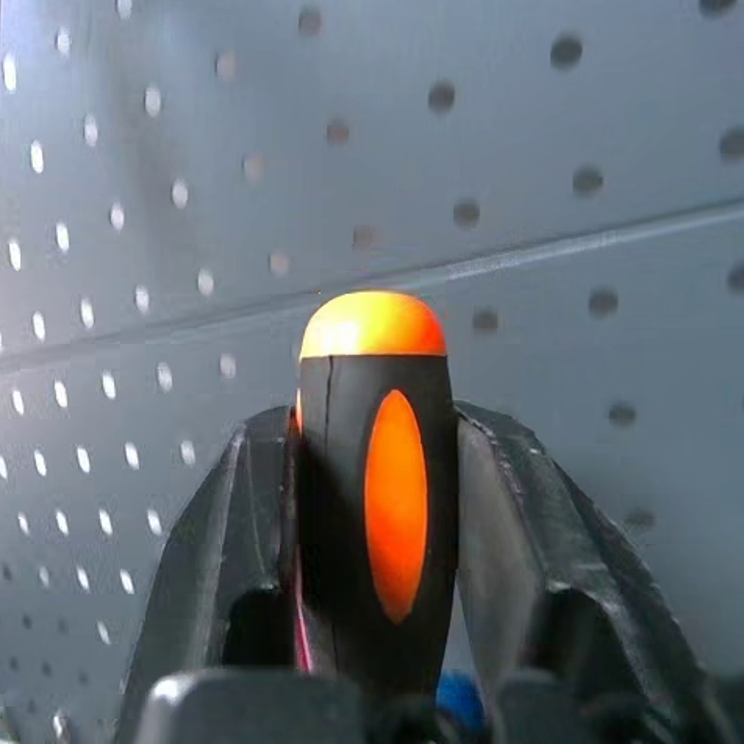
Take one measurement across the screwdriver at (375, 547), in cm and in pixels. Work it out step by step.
Real size ≈ 5.7 cm
Edges: (374, 694), (378, 293)
Size in the image = √((378 - 374)² + (694 - 293)²) = 401 px
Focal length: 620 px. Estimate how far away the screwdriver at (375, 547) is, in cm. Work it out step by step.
Distance = focal length · real size / size in the image = 620 · 5.7 / 401 = 8.8 cm
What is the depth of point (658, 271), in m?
0.123
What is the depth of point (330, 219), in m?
0.152
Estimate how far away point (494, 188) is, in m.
0.133
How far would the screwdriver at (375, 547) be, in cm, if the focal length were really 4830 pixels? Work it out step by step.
Distance = focal length · real size / size in the image = 4830 · 5.7 / 401 = 68.7 cm
